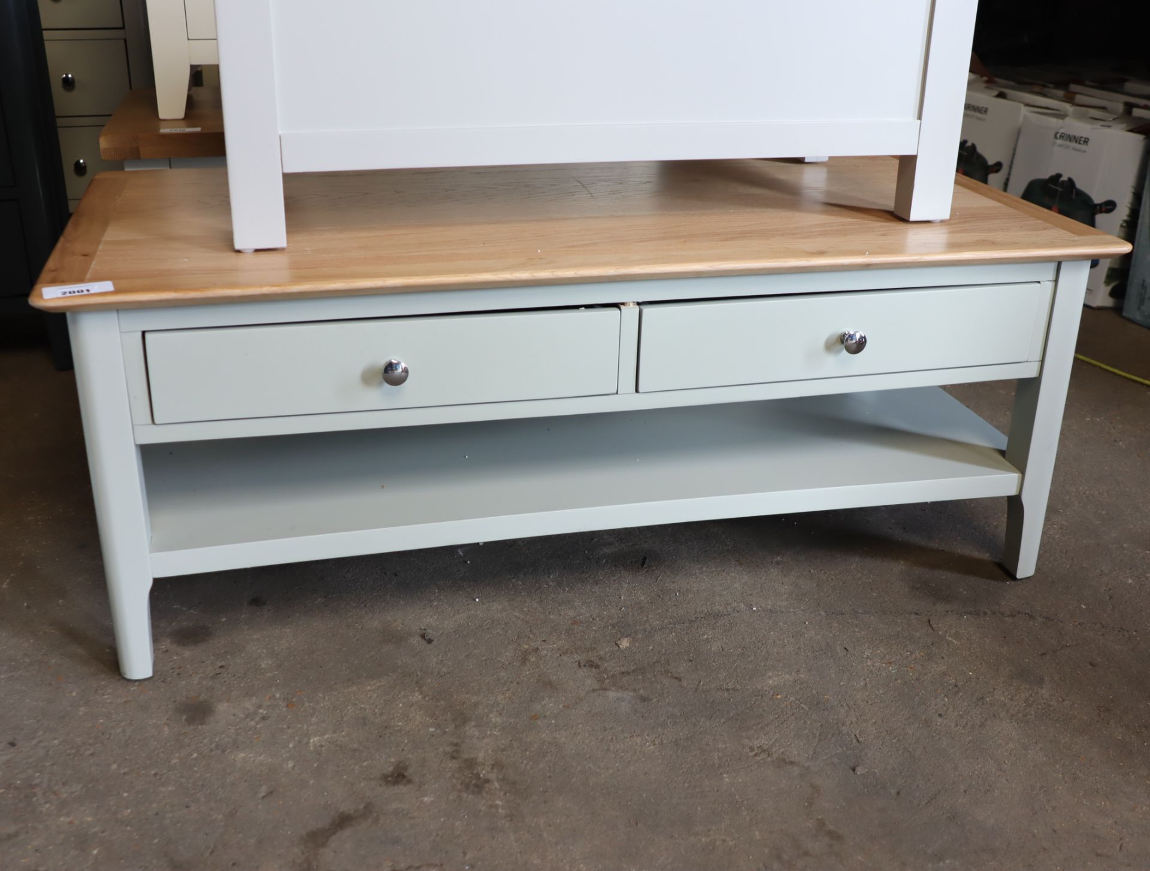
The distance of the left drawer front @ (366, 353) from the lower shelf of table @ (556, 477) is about 0.30 m.
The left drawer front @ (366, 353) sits 1.70 m from the camera.
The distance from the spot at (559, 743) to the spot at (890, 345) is 0.57 m.
